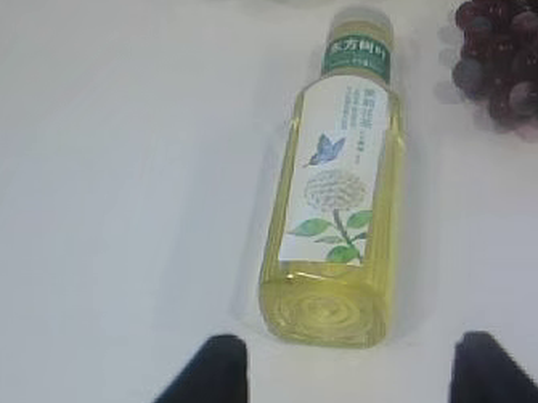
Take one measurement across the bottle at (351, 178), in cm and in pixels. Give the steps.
Actual span ≈ 6.2 cm
Edges: (279, 172), (402, 183)
Apparent span = √((402 - 279)² + (183 - 172)²) = 123 px
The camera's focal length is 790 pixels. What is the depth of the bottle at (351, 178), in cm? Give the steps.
Depth = focal length × actual span / apparent span = 790 × 6.2 / 123 = 39.8 cm
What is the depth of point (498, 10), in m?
0.483
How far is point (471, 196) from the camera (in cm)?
44.3
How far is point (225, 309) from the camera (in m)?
0.401
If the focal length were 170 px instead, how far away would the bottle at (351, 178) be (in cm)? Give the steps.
Depth = focal length × actual span / apparent span = 170 × 6.2 / 123 = 8.6 cm
